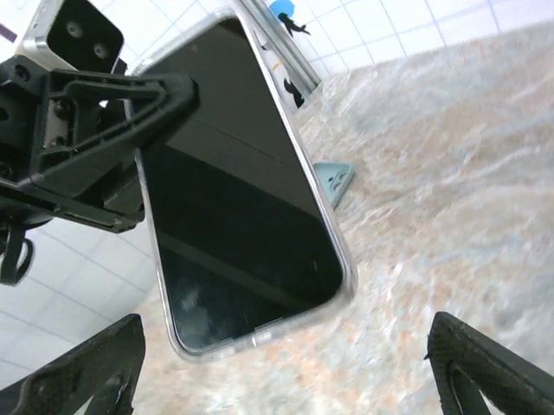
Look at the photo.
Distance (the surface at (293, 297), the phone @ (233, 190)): 1.9 in
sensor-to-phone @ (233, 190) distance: 5.3 in
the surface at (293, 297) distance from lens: 4.4 in
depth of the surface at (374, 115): 20.1 in
